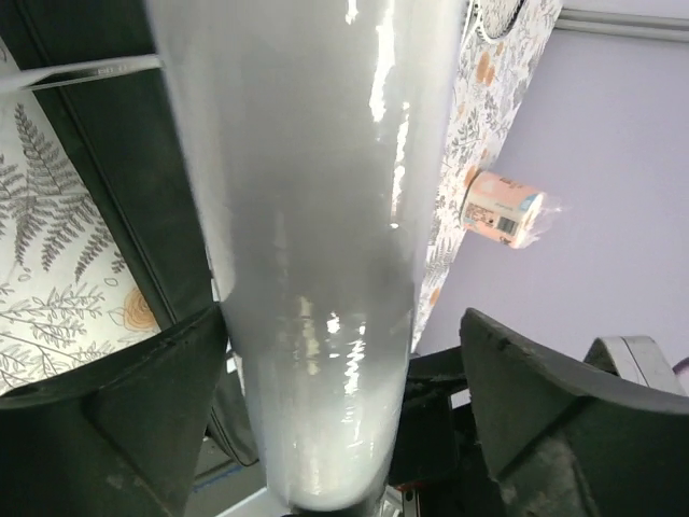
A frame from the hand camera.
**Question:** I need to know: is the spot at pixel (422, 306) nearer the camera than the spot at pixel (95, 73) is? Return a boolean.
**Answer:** False

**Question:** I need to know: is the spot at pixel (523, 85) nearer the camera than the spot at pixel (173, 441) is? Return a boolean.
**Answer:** False

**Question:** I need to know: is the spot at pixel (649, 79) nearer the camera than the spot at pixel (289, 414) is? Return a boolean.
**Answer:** False

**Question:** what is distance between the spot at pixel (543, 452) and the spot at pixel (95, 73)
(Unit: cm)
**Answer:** 22.8

